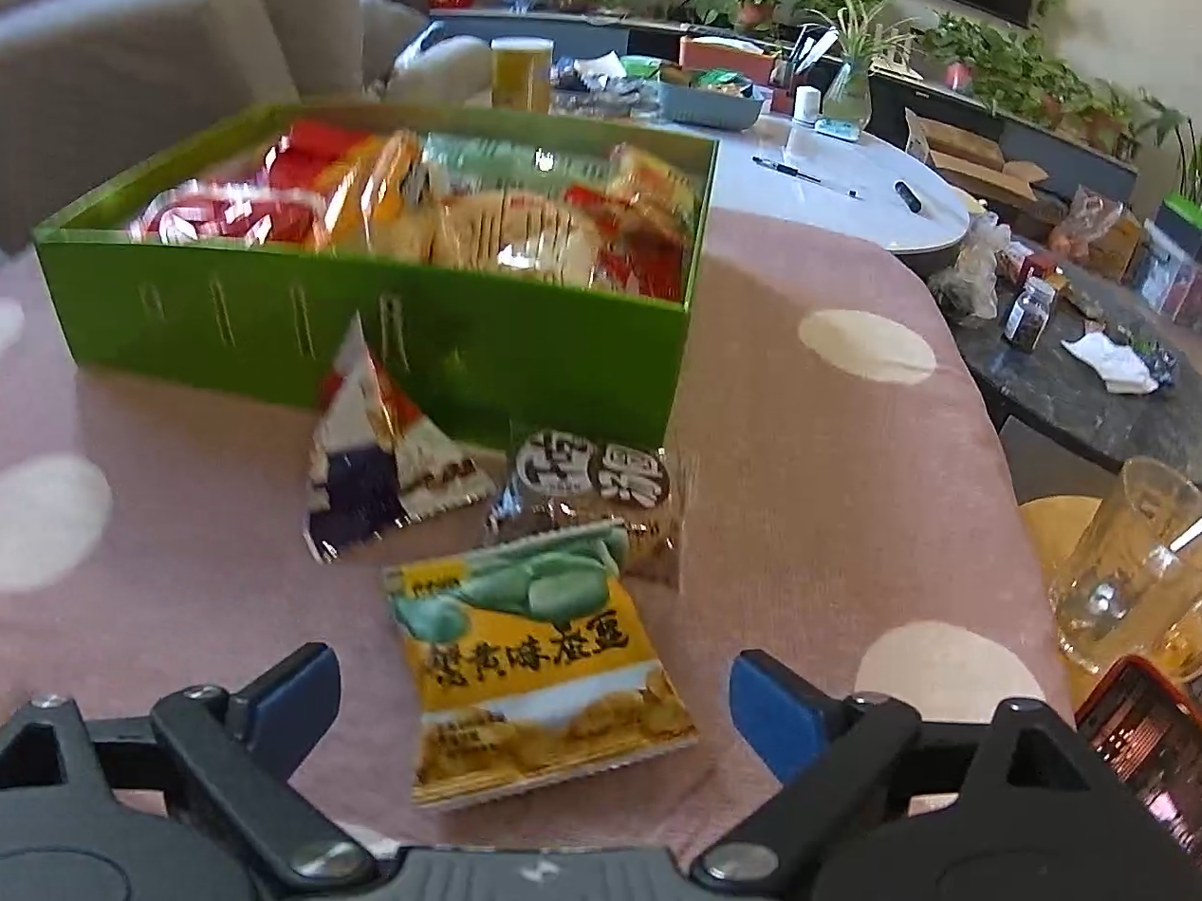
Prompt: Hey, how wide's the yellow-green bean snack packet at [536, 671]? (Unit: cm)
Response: ~5.9 centimeters

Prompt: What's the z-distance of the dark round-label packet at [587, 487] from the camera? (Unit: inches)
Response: ~7.8 inches

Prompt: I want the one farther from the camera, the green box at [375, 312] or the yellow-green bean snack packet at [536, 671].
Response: the green box

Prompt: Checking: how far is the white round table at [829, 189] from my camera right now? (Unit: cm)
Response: ~75.8 centimeters

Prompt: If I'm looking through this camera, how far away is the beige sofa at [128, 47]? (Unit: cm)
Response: ~41.8 centimeters

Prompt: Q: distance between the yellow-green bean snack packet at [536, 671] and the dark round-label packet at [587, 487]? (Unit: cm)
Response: ~5.7 centimeters

